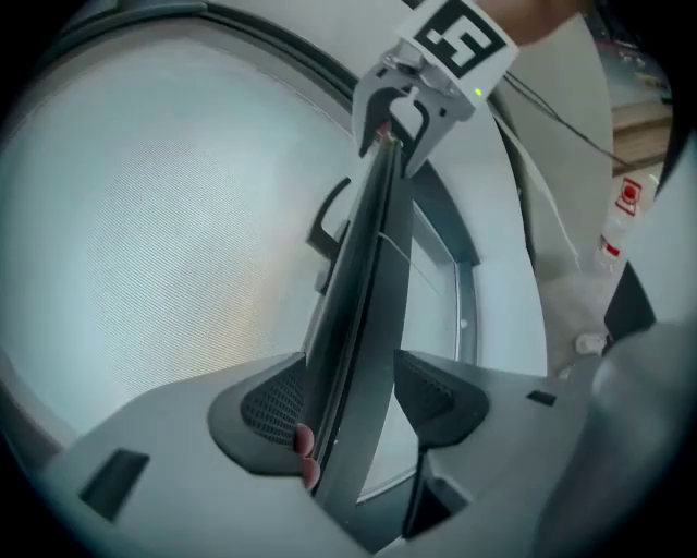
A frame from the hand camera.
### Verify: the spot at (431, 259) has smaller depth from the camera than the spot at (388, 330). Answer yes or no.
no

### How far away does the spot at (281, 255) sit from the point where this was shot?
19.7 cm

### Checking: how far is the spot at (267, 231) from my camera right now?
19.0 cm

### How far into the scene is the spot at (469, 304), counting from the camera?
66.3 cm

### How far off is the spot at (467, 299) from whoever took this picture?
68.1 cm

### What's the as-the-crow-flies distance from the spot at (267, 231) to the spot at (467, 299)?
84.2 cm

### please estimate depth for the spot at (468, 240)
64.5 cm

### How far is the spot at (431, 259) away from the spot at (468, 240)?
21.1 cm

